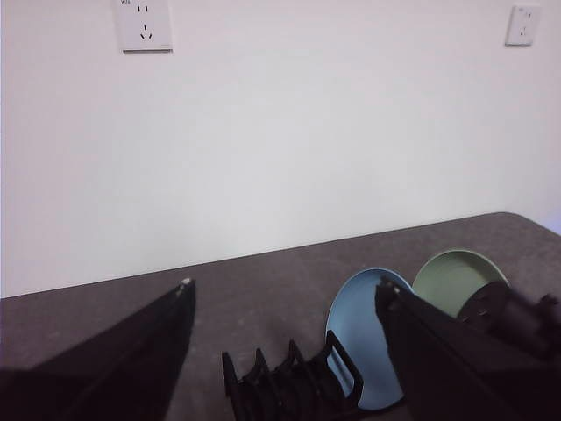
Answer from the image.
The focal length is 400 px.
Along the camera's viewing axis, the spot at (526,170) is 115 centimetres out.
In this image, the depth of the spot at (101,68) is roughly 70 centimetres.
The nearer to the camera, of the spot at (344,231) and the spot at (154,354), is the spot at (154,354).
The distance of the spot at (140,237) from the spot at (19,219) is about 22 centimetres.
